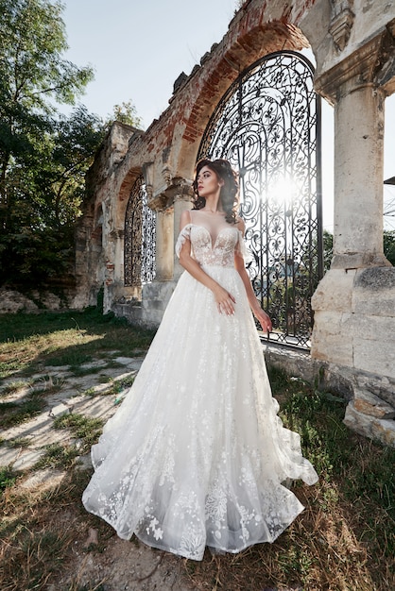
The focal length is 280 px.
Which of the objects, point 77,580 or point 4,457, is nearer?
point 77,580

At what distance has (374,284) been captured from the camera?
2289 millimetres

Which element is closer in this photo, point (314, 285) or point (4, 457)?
point (4, 457)

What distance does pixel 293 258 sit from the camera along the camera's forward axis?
3.67 meters

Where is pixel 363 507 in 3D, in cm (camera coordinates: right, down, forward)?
(89, 114, 151)

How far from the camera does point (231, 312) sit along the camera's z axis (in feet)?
5.21

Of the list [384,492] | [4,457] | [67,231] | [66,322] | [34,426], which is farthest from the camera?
[67,231]

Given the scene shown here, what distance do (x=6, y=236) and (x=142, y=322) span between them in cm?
710

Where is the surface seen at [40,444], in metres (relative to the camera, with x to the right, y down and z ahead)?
(-1.22, 1.15, 2.18)

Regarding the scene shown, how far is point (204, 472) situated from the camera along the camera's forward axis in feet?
4.58

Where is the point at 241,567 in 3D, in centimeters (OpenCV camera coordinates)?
(19, 119, 122)

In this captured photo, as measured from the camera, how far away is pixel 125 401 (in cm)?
200

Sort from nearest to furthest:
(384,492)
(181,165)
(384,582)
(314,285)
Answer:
(384,582) → (384,492) → (314,285) → (181,165)

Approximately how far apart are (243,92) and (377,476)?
5.34 m

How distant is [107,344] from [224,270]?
14.5ft

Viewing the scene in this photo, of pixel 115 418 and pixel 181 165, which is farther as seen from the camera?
pixel 181 165

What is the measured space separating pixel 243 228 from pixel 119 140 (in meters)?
9.83

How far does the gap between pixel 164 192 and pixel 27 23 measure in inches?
520

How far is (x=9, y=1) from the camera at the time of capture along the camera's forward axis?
11.5 m

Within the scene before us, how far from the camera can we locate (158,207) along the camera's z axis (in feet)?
20.9

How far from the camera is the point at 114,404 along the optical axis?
2852 mm

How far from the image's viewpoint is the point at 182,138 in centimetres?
541

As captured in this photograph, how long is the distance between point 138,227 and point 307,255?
20.6ft
